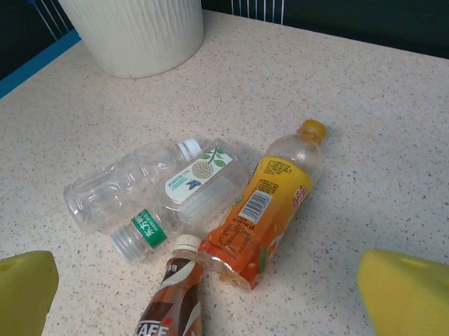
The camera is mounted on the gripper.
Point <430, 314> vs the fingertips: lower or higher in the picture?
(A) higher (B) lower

(B) lower

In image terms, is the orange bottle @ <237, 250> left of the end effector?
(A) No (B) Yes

(A) No

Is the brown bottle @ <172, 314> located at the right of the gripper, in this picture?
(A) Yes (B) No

(B) No

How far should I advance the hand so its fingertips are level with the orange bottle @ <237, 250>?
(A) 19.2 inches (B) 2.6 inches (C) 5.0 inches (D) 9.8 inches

(C) 5.0 inches

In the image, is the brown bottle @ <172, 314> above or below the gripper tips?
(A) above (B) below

(B) below

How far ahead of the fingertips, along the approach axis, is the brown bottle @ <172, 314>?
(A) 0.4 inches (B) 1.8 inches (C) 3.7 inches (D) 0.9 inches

(C) 3.7 inches

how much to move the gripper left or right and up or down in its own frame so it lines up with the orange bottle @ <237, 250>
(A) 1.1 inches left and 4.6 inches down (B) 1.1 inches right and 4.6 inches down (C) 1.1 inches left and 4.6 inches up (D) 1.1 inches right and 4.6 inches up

(B) 1.1 inches right and 4.6 inches down

